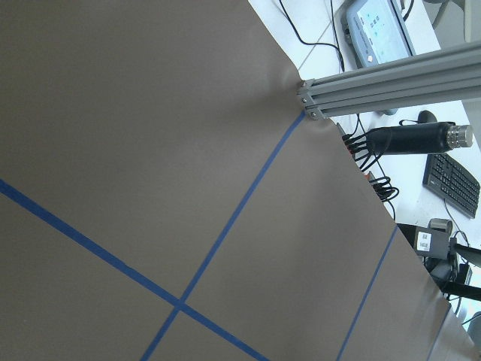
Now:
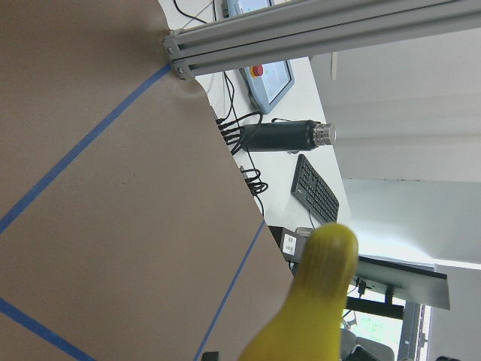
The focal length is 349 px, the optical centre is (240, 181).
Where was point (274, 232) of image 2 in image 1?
[407, 232]
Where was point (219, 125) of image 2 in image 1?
[346, 141]
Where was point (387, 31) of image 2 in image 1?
out of view
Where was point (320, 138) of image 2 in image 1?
[455, 141]
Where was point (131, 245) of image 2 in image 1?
[285, 268]
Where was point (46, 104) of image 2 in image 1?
[220, 174]
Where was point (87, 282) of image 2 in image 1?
[257, 300]
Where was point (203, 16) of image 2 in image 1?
[324, 38]
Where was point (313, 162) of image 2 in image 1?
hidden
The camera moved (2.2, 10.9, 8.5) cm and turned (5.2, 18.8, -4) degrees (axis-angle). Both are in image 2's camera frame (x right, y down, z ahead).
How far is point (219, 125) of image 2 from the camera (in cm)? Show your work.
In image 1: (346, 141)
Lens distortion: small
Corrected for the turn = (346, 141) rotated by (-5.2, -18.8, 4) degrees = (229, 177)
Disparity in y = 177 − 125 = 52 px
Pixels from centre = 177 − 181 = -4 px
Depth = (focal length × move down − pixels from centre × move ahead) / disparity = (349 × 10.9 − (-4) × 8.5) / 52 = (3804.1 − (-34)) / 52 = 3838.1 / 52 = 73.8 cm
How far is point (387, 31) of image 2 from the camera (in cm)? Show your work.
In image 1: out of view, so can't triangulate
Depth ≈ 37.0 cm
